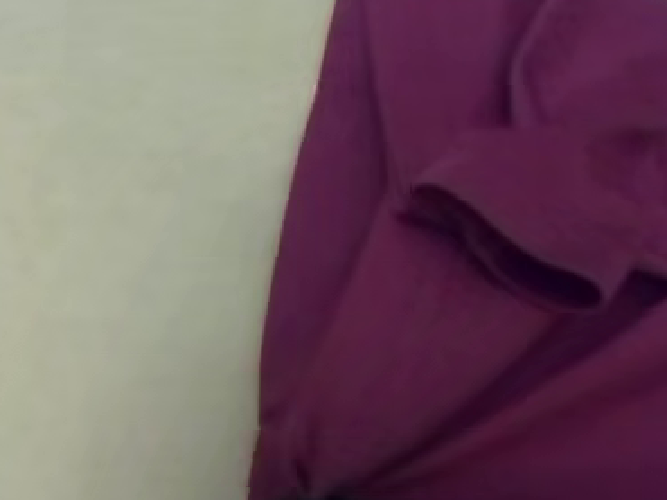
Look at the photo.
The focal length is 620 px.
**Question:** For this image, determine the depth of the spot at (344, 319). (in inches) Just the number.
**Answer:** 7.0

**Question:** Is the spot at (382, 229) less than 20 inches out from the lens? Write 1 for yes and 0 for no.
**Answer:** 1

**Question:** Which is further off, the spot at (617, 63) or the spot at (578, 240)?
**Answer:** spot at (617, 63)

**Question:** What is the Euclidean distance between the spot at (578, 240) and the spot at (617, 63)? (in inches) Just the number.
**Answer:** 3.6

**Question:** Could you estimate how far the spot at (432, 294) is from the camera? (in inches) Just the number.
**Answer:** 7.1

